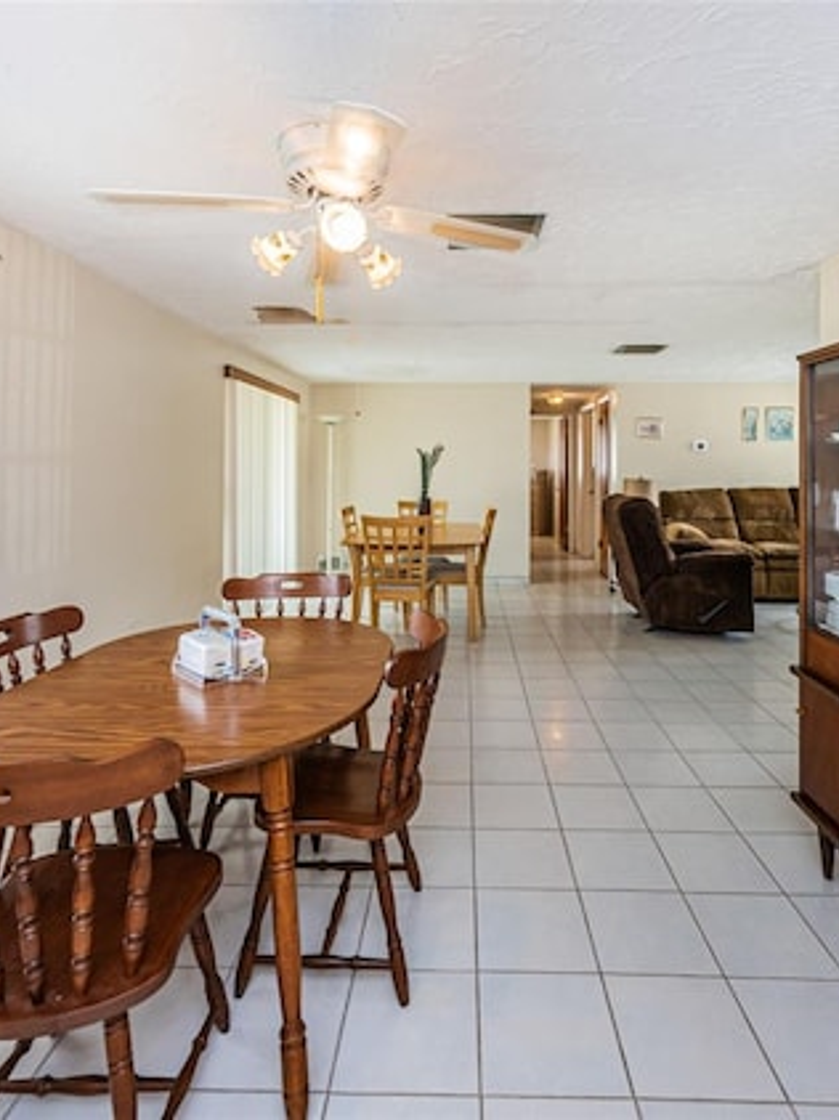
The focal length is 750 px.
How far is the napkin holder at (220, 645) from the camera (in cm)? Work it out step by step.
Endpoints: (173, 660), (267, 660)
Actual size ≈ 23.8 cm
Apparent size = 267 − 173 = 94 px
Depth = focal length × actual size ÷ apparent size = 750 × 23.8 ÷ 94 = 189.9 cm
